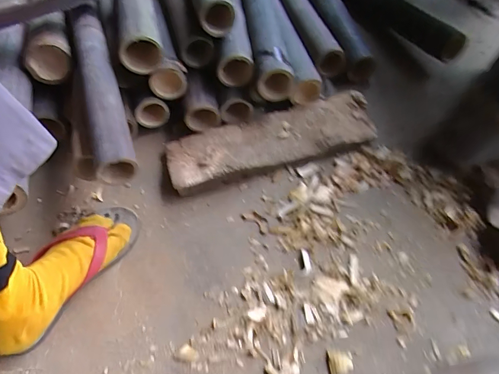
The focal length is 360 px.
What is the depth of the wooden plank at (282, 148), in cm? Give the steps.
Opposite edges: (168, 172), (367, 115)
Real size ≈ 35.0 cm
Size in the image = sqrt((367 - 168)^2 + (172 - 115)^2) = 207 px
Depth = focal length * real size / size in the image = 360 * 35.0 / 207 = 60.9 cm
